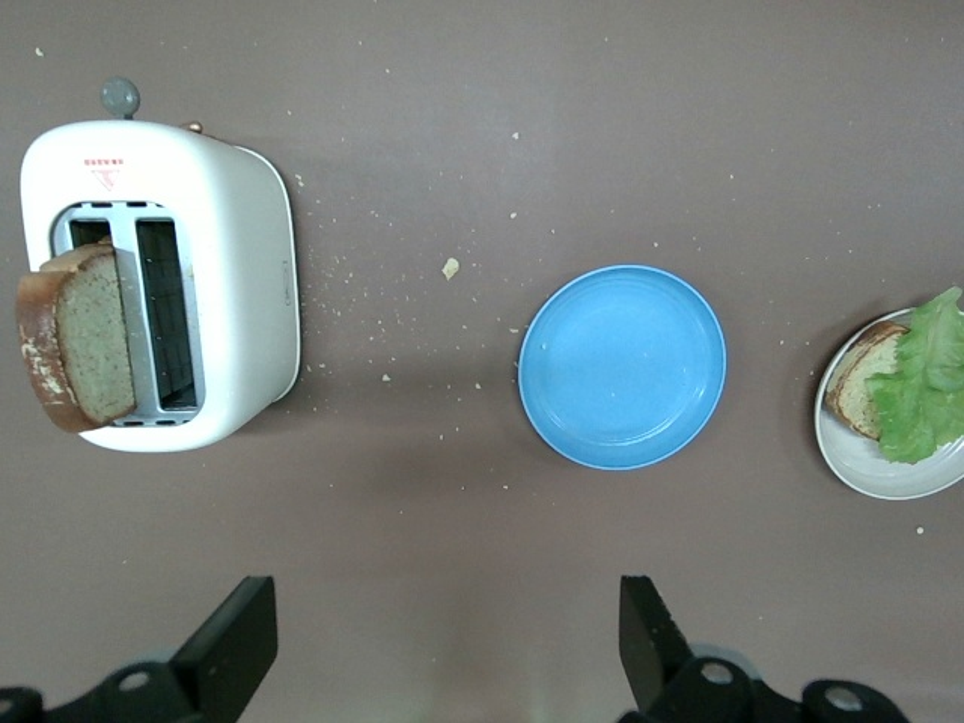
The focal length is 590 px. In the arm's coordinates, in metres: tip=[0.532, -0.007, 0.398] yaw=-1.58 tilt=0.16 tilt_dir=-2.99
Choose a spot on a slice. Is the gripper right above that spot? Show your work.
Slice: pixel (71, 324)
Going straight down, the gripper lands at: (464, 330)
Error right in the image ≈ -0.221 m
Error up in the image ≈ 0.050 m
Image right, in the arm's axes = (cos(yaw), sin(yaw)) = (cos(-1.58), sin(-1.58)) = (-0.009, -1.000)
Image up, in the arm's axes = (-sin(yaw), cos(yaw)) = (1.000, -0.009)
Move = error right × image right + error up × image up = -0.221 × (-0.009, -1.000) + 0.050 × (1.000, -0.009) = (0.052, 0.221) m
New position = tip + move = (0.532, -0.007) + (0.052, 0.221) = (0.584, 0.214) m
Distance to move = √(0.052² + 0.221²) = 0.227 m
Lined up (within 0.02 m)? 0.227 ≥ 0.02, so no
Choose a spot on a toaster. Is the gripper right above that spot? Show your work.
Toaster: pixel (192, 207)
Going straight down, the gripper lands at: (464, 330)
Error right in the image ≈ -0.171 m
Error up in the image ≈ 0.115 m
Image right, in the arm's axes = (cos(yaw), sin(yaw)) = (cos(-1.58), sin(-1.58)) = (-0.009, -1.000)
Image up, in the arm's axes = (-sin(yaw), cos(yaw)) = (1.000, -0.009)
Move = error right × image right + error up × image up = -0.171 × (-0.009, -1.000) + 0.115 × (1.000, -0.009) = (0.117, 0.170) m
New position = tip + move = (0.532, -0.007) + (0.117, 0.170) = (0.649, 0.163) m
Distance to move = √(0.117² + 0.170²) = 0.206 m
Lined up (within 0.02 m)? 0.206 ≥ 0.02, so no
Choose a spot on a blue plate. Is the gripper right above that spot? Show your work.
Blue plate: pixel (624, 350)
Going straight down, the gripper lands at: (464, 330)
Error right in the image ≈ 0.154 m
Error up in the image ≈ -0.023 m
Image right, in the arm's axes = (cos(yaw), sin(yaw)) = (cos(-1.58), sin(-1.58)) = (-0.009, -1.000)
Image up, in the arm's axes = (-sin(yaw), cos(yaw)) = (1.000, -0.009)
Move = error right × image right + error up × image up = 0.154 × (-0.009, -1.000) + (-0.023) × (1.000, -0.009) = (-0.024, -0.154) m
New position = tip + move = (0.532, -0.007) + (-0.024, -0.154) = (0.508, -0.161) m
Distance to move = √((-0.024)² + (-0.154)²) = 0.156 m
Lined up (within 0.02 m)? 0.156 ≥ 0.02, so no
